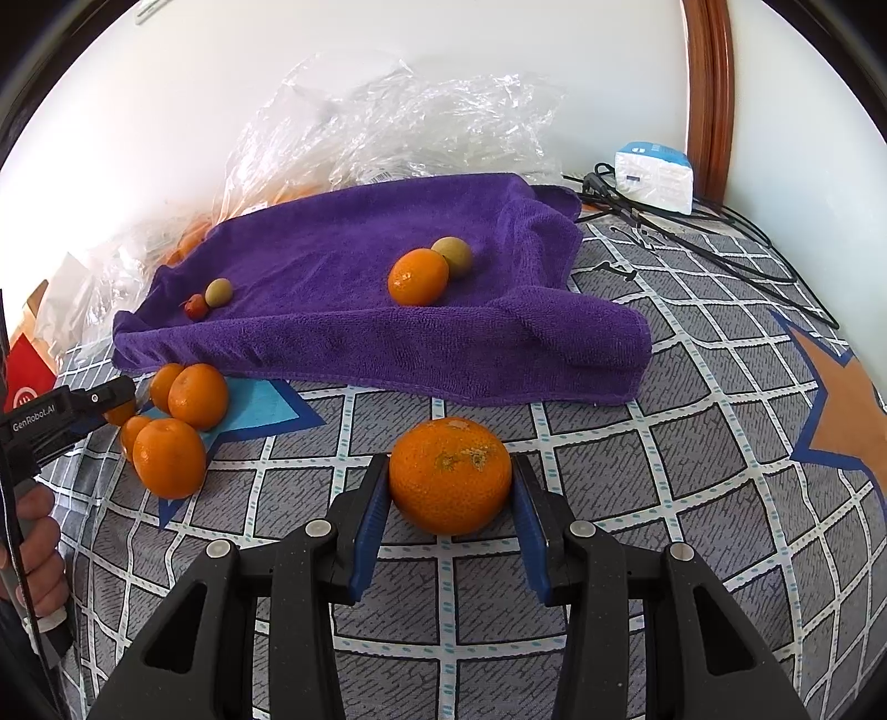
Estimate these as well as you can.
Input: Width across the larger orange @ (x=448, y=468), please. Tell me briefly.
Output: 3.8 cm
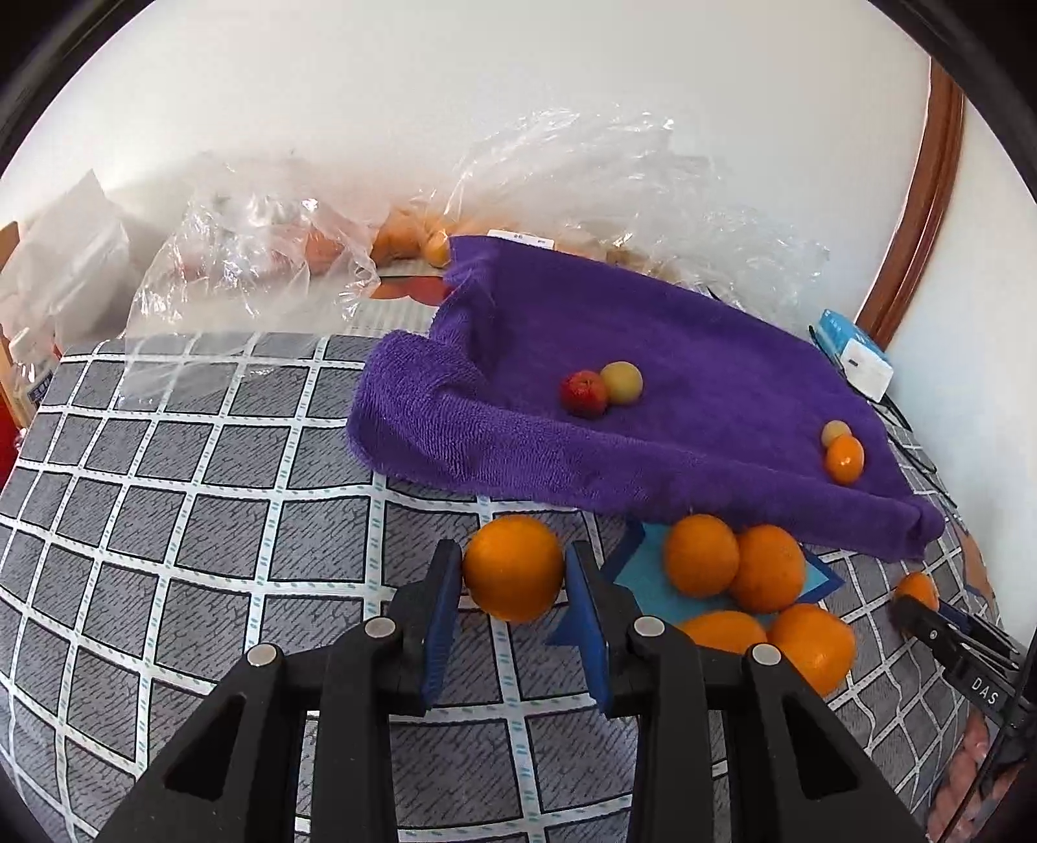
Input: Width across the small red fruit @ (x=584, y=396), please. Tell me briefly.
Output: 2.3 cm
